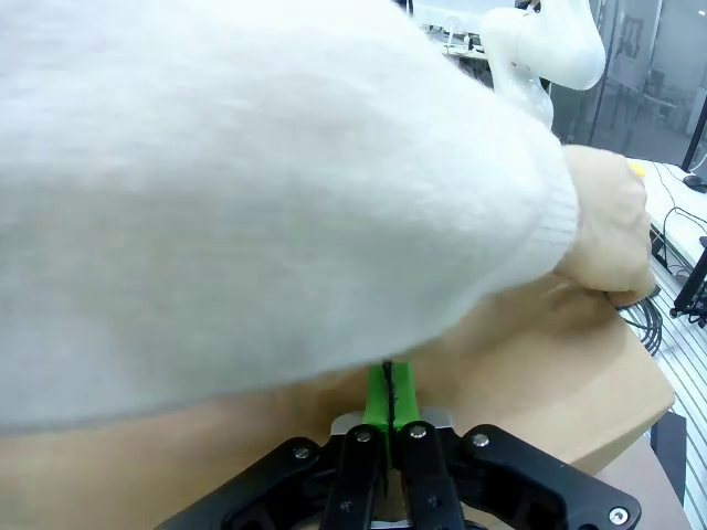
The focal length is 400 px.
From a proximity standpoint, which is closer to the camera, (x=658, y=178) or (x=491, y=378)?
(x=491, y=378)

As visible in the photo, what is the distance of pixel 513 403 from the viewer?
0.16m

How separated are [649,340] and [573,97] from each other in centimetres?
323.3

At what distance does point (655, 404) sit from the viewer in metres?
0.16

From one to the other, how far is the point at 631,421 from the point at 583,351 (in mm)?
47

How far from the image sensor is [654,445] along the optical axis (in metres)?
0.37

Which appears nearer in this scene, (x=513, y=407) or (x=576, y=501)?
(x=576, y=501)

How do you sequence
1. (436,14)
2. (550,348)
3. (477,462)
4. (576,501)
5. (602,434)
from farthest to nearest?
(436,14) → (550,348) → (602,434) → (477,462) → (576,501)

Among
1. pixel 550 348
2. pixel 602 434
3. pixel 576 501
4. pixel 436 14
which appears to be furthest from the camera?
pixel 436 14

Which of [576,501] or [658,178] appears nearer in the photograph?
[576,501]

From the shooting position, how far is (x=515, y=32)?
0.53 metres

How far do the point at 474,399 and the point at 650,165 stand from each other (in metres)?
1.20

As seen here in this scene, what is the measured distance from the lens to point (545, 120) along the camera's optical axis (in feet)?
1.96

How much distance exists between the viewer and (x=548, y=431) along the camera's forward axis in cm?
15.0

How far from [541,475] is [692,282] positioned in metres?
0.57

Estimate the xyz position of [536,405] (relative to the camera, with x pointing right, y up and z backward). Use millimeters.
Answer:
(83, -61, -160)

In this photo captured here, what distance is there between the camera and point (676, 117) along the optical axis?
1.91m

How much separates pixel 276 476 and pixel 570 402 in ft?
0.47

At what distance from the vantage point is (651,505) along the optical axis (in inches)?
7.79

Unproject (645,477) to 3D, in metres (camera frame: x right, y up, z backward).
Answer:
(0.226, -0.160, -0.217)

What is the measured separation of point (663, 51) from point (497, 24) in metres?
2.53

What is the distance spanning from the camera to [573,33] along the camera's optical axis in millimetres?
457

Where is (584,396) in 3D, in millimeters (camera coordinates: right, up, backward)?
(111, -61, -162)
